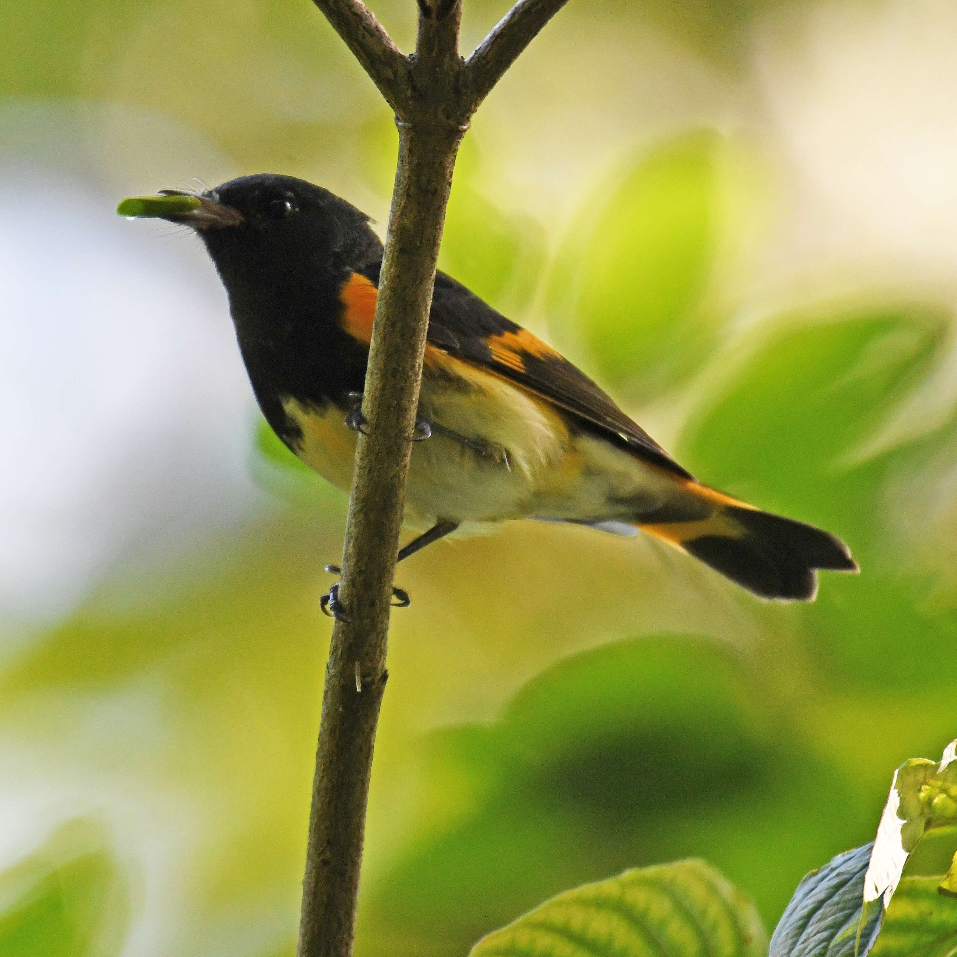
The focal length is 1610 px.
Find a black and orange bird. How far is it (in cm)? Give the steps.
Pixel: (469, 398)
Edges: (124, 203), (808, 599)
Size in the image = sqrt((808 - 124)^2 + (599 - 203)^2) = 790 px
Real size: about 12.4 cm
Distance from the camera = focal length * real size / size in the image = 1610 * 12.4 / 790 = 25.3 cm
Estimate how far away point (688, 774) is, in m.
0.184
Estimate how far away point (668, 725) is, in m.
0.186
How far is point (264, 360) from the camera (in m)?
0.245
